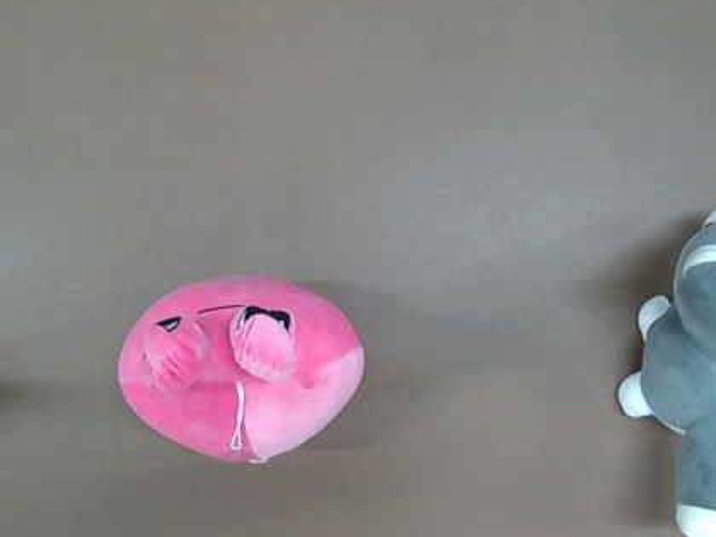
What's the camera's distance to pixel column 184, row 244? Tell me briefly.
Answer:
Close to 62.1cm.
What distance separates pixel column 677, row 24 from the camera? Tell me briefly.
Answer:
Estimated at 59.1cm.
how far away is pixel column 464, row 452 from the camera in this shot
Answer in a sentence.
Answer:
It's roughly 59.7cm from the lens.
